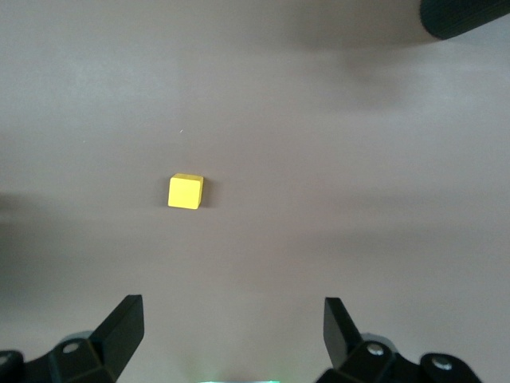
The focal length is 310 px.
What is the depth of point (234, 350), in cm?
64.2
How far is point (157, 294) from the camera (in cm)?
60.9
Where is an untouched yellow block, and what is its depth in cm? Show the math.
Pixel: (185, 195)
Endpoints: (183, 208), (187, 174)
Size in pixels = √((187 - 183)² + (208 - 174)²) = 34 px
Physical size ≈ 5.9 cm
Distance = focal length · physical size / size in pixels = 310 · 5.9 / 34 = 53.8 cm
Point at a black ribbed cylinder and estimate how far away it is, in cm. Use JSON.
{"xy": [447, 19], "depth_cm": 45.6}
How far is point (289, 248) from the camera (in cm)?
59.4
